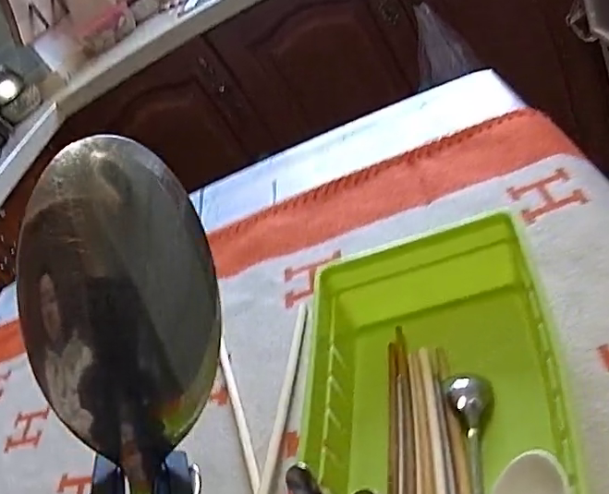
1. Check whether the spot at pixel column 416, row 463 lies at a greater depth than the spot at pixel column 151, row 278. Return a boolean.
True
2. If I'm looking through this camera, how far away is the polished metal spoon at column 116, row 294?
9.3 centimetres from the camera.
3. The spot at pixel column 41, row 98 — depth?
The depth is 122.3 centimetres.
4. Given the spot at pixel column 375, row 407 and the spot at pixel column 137, row 247, return the one closer to the camera.
The spot at pixel column 137, row 247 is in front.
5. Estimate the distance from the camera to the spot at pixel column 133, row 131.
Estimated at 113.2 centimetres.
6. Give the depth of the spot at pixel column 205, row 488 relative to the camera.
Depth: 29.2 centimetres.
7. Compute the norm of the vector from the polished metal spoon at column 116, row 294 to the spot at pixel column 205, row 488.
That's roughly 23.6 centimetres.
